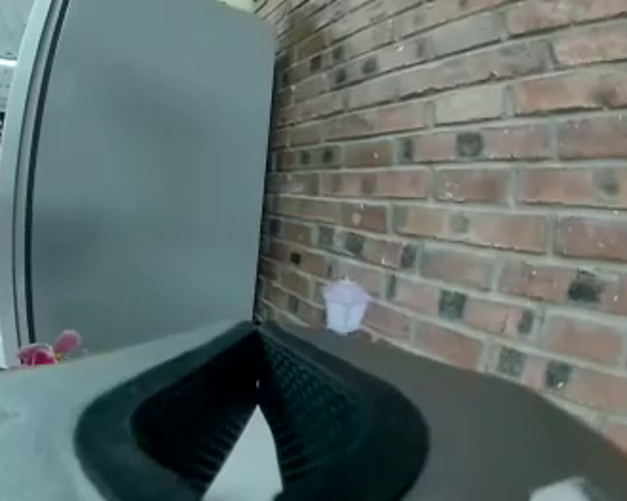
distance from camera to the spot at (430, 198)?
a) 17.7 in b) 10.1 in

a

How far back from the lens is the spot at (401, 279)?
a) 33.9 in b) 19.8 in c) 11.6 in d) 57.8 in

b

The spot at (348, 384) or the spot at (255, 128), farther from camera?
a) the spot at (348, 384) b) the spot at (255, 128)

b

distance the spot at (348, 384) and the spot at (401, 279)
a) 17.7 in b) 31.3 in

a

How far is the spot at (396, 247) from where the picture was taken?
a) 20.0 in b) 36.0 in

a

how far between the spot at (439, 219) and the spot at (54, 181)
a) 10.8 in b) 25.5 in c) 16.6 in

b

